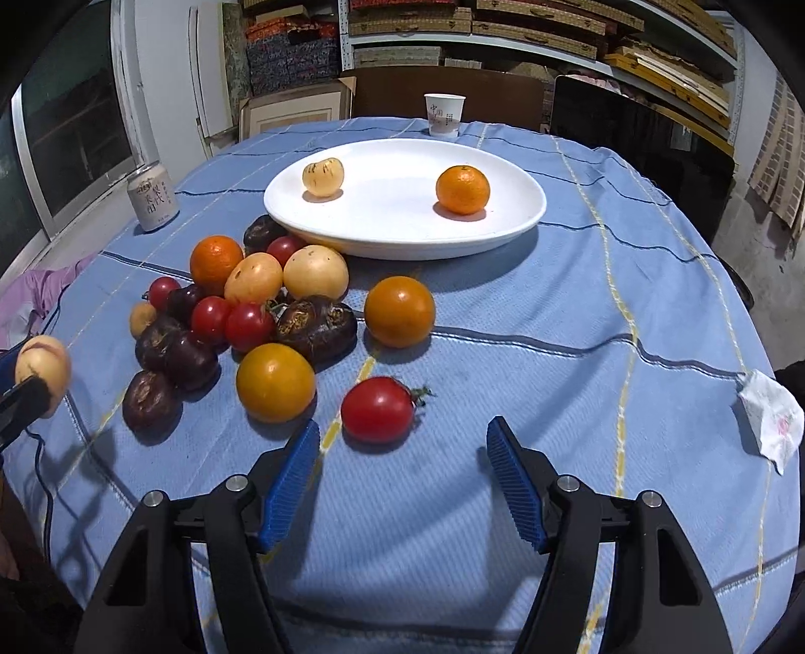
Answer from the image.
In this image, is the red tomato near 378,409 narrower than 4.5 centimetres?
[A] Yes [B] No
[A]
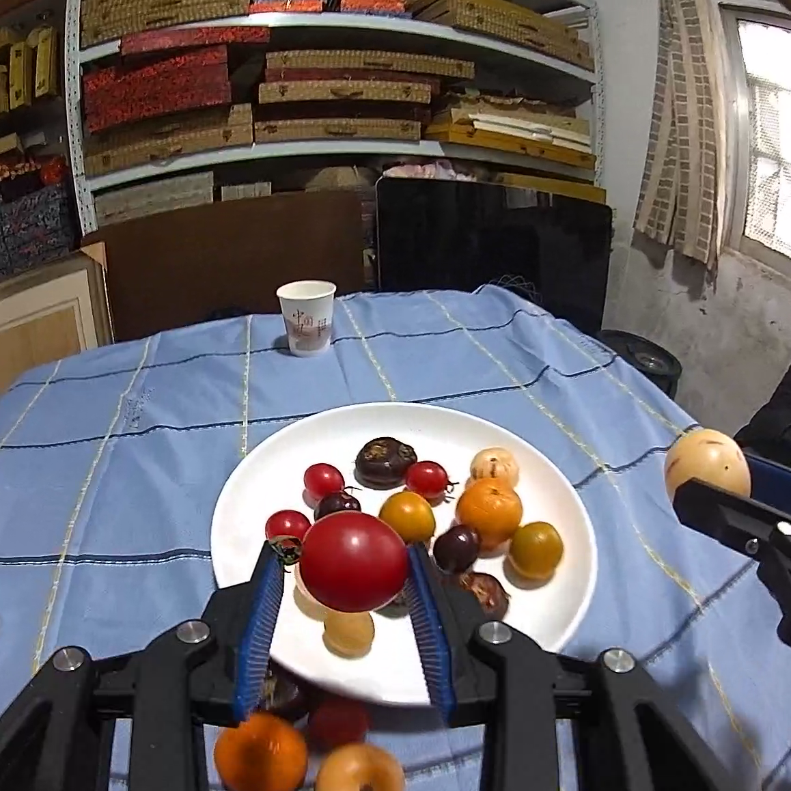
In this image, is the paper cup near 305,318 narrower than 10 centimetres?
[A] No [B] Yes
[B]
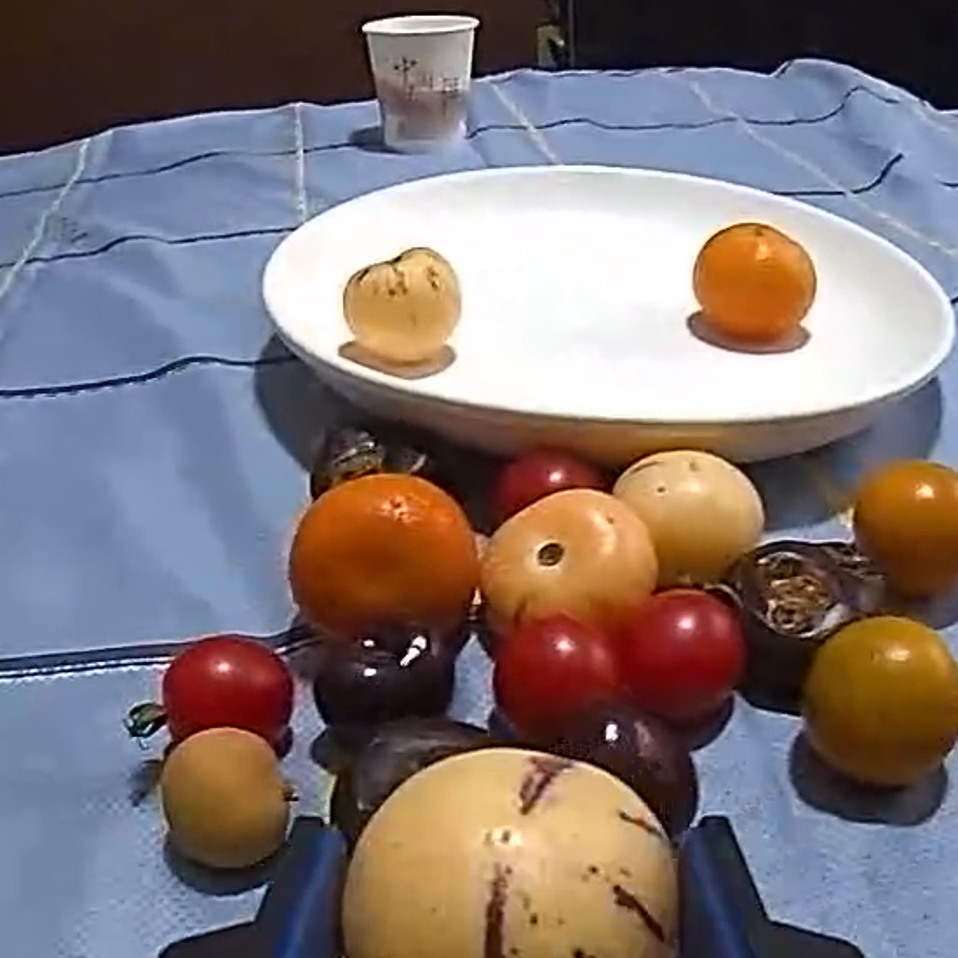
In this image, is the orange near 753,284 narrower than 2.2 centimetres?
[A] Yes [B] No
[B]
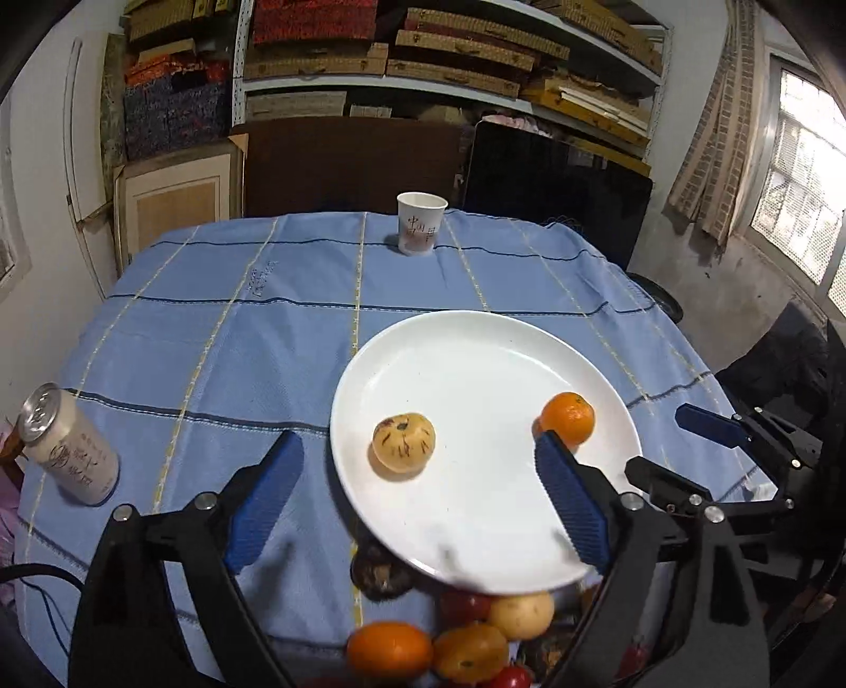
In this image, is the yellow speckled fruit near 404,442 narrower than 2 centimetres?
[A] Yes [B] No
[B]
